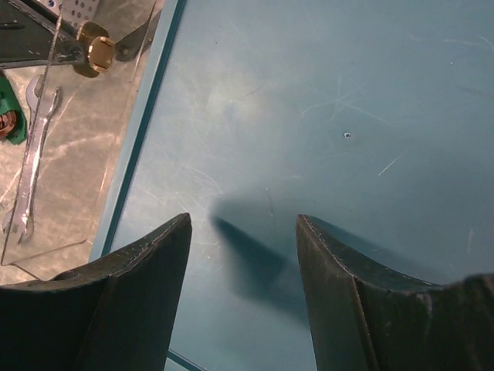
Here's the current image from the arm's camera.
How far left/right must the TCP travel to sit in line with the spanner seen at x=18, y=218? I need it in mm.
Left by 321 mm
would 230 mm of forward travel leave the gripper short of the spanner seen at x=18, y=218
No
